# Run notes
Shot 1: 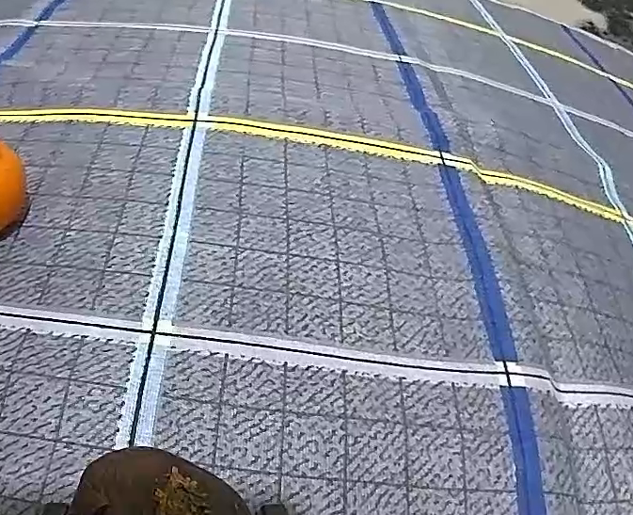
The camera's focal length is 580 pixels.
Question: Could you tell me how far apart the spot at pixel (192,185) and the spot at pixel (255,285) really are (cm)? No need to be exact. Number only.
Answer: 5

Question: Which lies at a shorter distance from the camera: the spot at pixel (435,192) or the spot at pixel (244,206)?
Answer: spot at pixel (244,206)

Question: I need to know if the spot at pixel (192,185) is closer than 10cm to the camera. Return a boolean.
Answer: false

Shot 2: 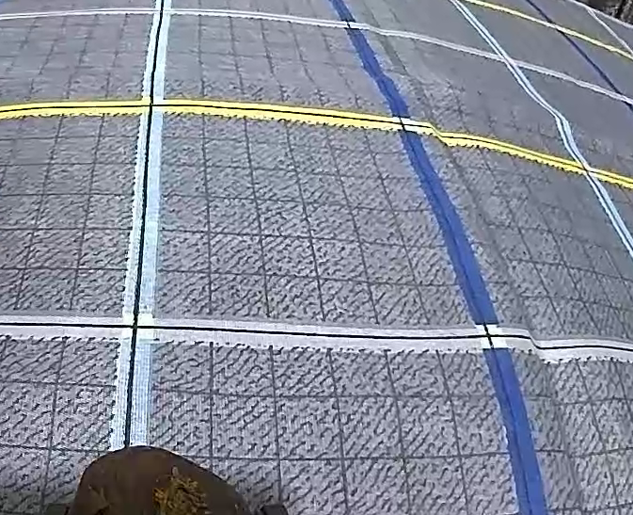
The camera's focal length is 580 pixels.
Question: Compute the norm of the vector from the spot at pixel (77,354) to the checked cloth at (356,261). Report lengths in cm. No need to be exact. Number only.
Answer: 9

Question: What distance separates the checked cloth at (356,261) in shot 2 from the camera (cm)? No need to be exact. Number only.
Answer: 18

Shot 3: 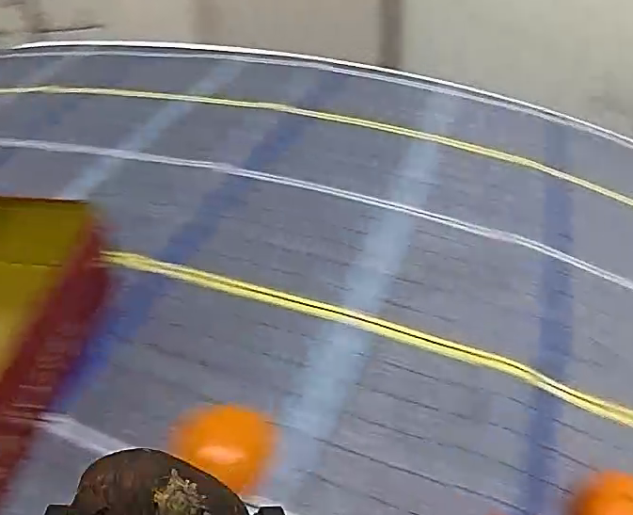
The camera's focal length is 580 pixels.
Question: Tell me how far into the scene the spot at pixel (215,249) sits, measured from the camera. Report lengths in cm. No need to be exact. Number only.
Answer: 32

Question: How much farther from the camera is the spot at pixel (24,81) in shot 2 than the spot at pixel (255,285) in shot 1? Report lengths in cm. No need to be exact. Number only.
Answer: 5

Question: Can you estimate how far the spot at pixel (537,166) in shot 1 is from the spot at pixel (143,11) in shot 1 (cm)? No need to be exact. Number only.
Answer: 23

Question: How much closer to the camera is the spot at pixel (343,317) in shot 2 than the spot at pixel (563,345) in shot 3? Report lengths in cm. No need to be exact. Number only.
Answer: 11

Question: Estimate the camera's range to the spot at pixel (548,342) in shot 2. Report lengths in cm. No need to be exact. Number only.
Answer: 18

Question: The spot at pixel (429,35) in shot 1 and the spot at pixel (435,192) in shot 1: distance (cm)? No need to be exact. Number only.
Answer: 19

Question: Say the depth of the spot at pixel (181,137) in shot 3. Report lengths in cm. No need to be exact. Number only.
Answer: 43

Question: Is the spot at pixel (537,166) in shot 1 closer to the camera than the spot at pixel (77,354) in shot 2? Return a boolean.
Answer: false

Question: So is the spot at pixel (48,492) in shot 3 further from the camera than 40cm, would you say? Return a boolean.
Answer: false

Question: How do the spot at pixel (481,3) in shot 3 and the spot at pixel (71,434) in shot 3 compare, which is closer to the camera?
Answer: spot at pixel (71,434) in shot 3

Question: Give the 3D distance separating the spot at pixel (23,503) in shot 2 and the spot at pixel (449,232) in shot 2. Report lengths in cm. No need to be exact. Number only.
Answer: 16

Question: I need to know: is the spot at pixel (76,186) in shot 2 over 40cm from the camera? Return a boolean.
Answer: false

